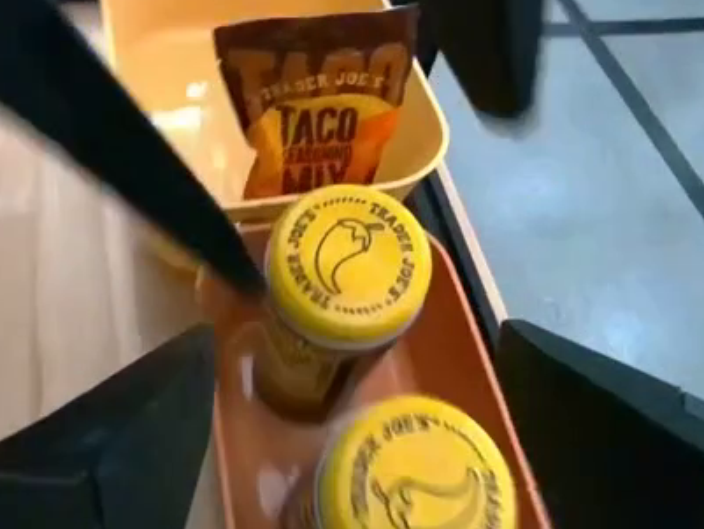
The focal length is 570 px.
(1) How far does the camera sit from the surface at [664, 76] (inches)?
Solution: 74.1
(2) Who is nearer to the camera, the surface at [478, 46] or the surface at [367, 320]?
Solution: surface at [478, 46]
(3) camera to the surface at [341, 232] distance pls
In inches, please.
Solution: 6.5
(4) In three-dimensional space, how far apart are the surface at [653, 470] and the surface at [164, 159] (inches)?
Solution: 2.8
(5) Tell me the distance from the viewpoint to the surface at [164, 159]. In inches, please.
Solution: 2.9
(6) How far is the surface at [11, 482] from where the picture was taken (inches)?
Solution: 1.8
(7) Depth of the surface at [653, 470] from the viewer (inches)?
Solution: 2.7
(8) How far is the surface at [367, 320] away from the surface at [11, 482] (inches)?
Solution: 4.6
